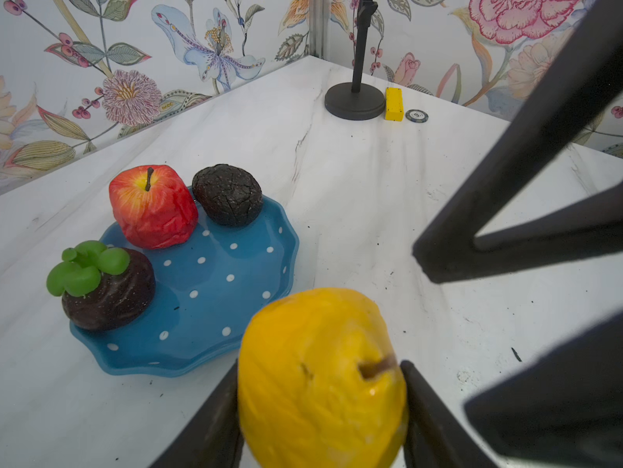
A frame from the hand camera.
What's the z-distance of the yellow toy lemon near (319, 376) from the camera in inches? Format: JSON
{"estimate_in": 2.6}
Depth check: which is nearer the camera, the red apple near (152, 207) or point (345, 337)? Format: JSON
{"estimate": "point (345, 337)"}
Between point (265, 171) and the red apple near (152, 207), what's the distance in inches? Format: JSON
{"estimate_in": 6.6}
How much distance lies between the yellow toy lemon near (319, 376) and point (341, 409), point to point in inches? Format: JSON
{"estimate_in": 0.3}
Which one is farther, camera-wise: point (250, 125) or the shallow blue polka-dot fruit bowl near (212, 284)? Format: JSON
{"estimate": "point (250, 125)"}
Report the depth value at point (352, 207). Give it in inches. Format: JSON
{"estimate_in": 12.8}
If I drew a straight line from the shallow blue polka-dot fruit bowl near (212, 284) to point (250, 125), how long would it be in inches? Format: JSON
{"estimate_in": 11.2}
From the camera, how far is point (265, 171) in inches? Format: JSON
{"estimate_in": 14.5}
